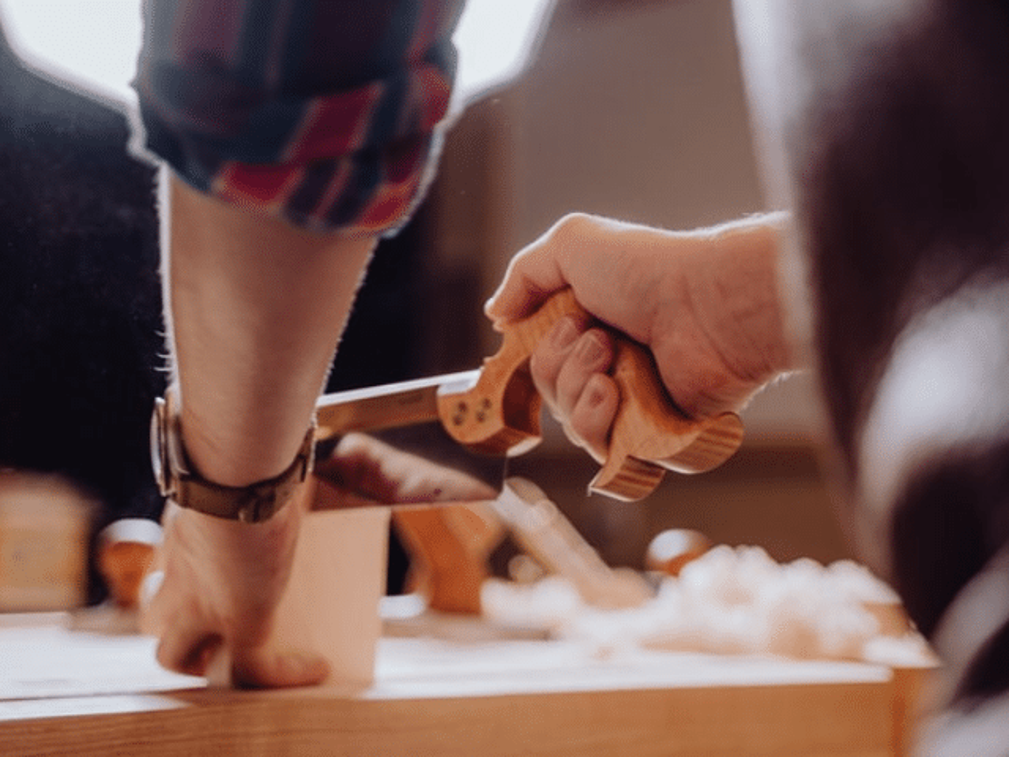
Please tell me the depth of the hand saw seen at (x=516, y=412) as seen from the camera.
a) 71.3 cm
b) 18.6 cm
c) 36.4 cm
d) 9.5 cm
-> a
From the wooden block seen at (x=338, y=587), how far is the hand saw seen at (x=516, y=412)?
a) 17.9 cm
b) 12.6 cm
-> b
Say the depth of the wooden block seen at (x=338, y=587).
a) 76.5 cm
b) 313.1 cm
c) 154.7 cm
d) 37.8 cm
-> a
